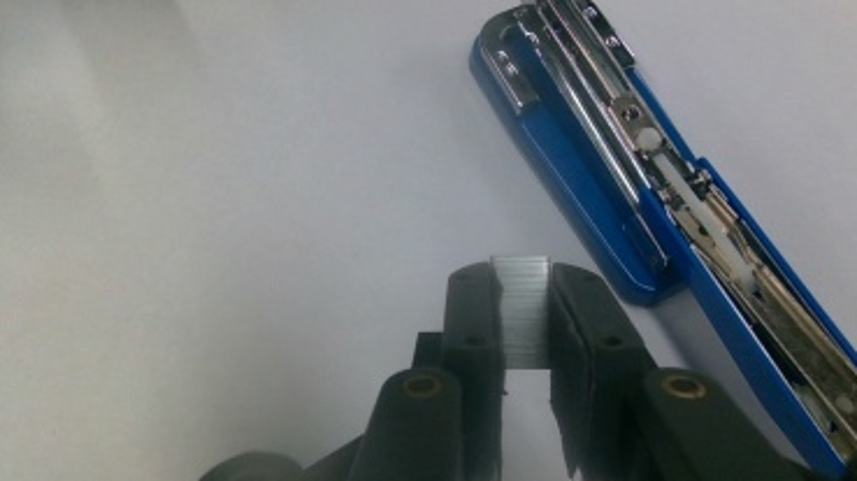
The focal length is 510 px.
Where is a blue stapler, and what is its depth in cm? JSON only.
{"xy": [672, 235], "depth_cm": 15.7}
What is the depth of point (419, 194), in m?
0.198
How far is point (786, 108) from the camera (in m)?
0.207
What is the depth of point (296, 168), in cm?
20.3
